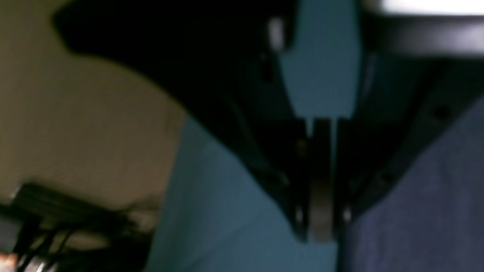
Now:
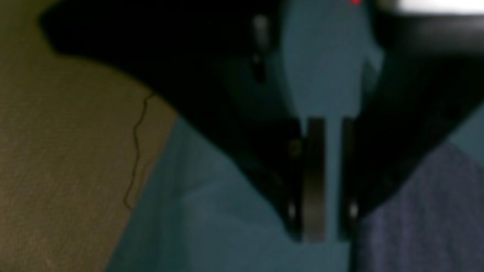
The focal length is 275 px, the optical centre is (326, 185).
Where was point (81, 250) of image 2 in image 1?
[142, 174]
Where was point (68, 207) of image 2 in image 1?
[121, 137]
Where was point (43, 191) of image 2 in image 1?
[95, 123]
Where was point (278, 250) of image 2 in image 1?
hidden
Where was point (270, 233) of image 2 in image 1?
hidden
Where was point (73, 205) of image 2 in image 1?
[125, 135]
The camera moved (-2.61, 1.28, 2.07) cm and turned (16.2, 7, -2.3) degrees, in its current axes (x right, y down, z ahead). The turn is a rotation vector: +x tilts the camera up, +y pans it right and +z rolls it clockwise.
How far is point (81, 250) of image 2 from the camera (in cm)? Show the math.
Same point in image 1: (142, 174)
Lens distortion: too large to triangulate
Depth by eye ≈ 68.5 cm
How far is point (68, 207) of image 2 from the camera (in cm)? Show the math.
Same point in image 1: (121, 137)
Lens distortion: too large to triangulate
Depth by eye ≈ 69.4 cm
